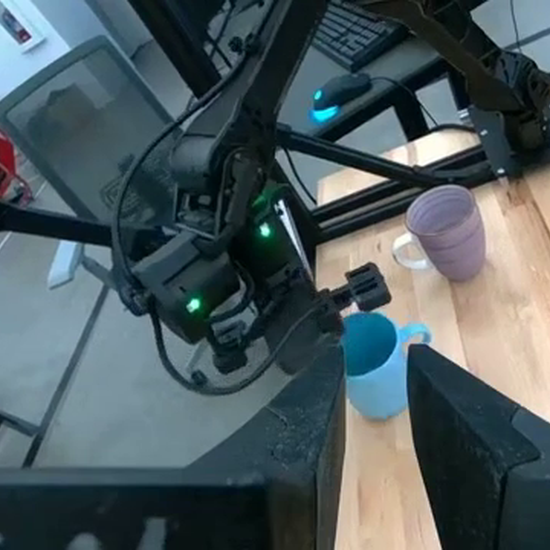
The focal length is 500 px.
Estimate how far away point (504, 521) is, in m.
0.06
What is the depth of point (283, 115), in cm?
109.0
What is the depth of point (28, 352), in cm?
274.8
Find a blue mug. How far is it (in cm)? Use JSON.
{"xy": [384, 384], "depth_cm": 50.6}
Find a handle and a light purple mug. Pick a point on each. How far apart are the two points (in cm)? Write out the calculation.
Handle: pixel (417, 265), depth ≈ 63.4 cm
Light purple mug: pixel (445, 222), depth ≈ 60.7 cm
Gap across the image ≈ 5.9 cm
Depth gap = 63.4 - 60.7 = 2.7 cm
Straight-line distance = √(gap across the image² + depth gap²) = √(5.9² + 2.7²) = 6.5 cm
